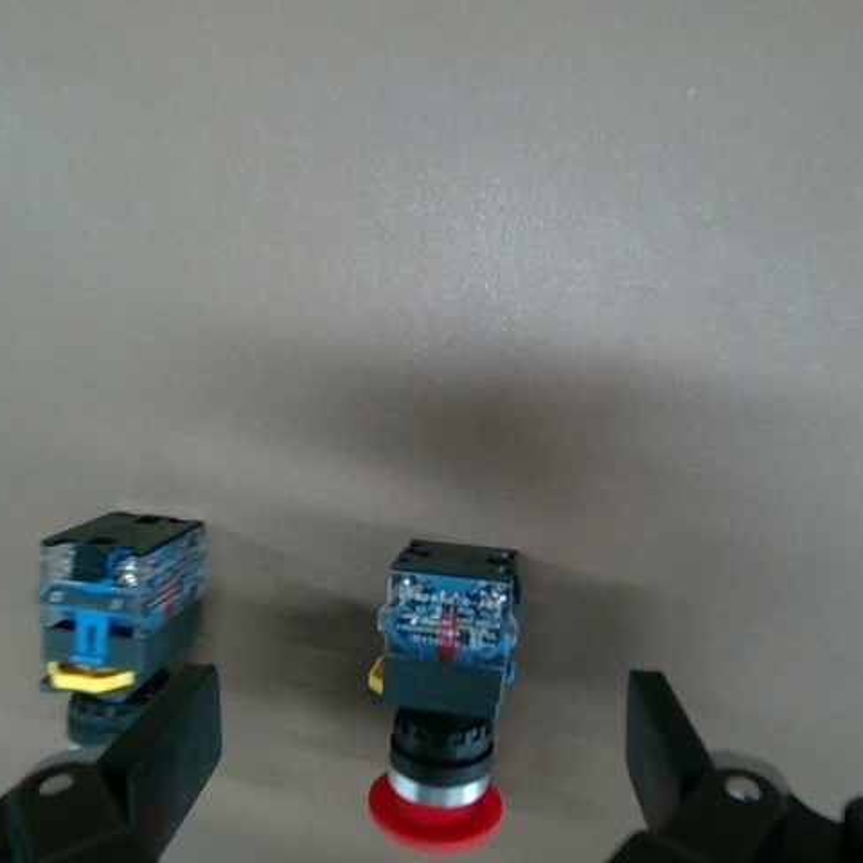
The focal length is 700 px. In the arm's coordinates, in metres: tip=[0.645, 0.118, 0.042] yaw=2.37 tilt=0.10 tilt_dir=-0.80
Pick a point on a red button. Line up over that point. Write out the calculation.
Red button: pixel (448, 693)
Going straight down, the gripper lands at: (441, 652)
Error right in the picture ≈ 0.002 m
Error up in the picture ≈ -0.011 m
Picture right, in the arm's axes = (cos(yaw), sin(yaw)) = (cos(2.37), sin(2.37)) = (-0.717, 0.697)
Picture up, in the arm's axes = (-sin(yaw), cos(yaw)) = (-0.697, -0.717)
Move = error right × picture right + error up × picture up = 0.002 × (-0.717, 0.697) + (-0.011) × (-0.697, -0.717) = (0.006, 0.009) m
New position = tip + move = (0.645, 0.118) + (0.006, 0.009) = (0.651, 0.127) m
Distance to move = √(0.006² + 0.009²) = 0.011 m
Lined up before the move (within 0.02 m)? 0.011 < 0.02, so yes
